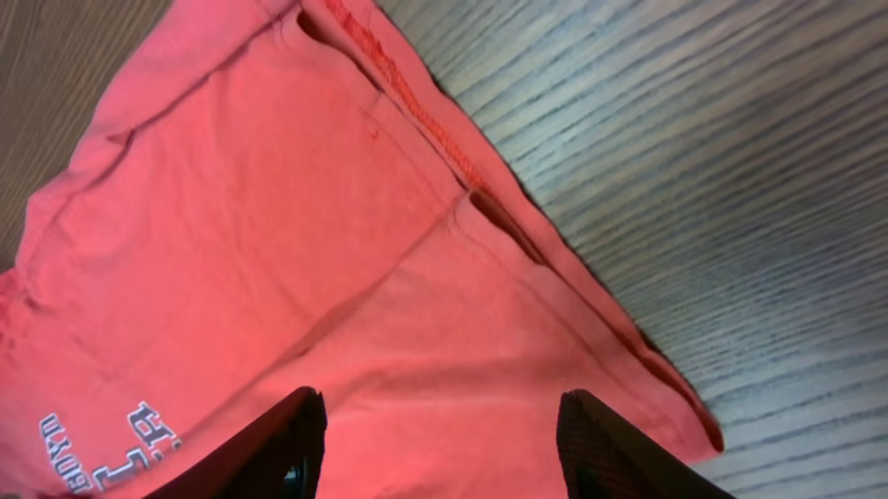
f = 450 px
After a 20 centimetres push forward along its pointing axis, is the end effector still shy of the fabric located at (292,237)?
No.

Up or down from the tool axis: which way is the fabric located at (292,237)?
Down.

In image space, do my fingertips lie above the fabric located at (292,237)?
No.

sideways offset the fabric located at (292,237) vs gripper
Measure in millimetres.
84 millimetres to the left.

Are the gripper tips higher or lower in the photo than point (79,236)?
Lower.

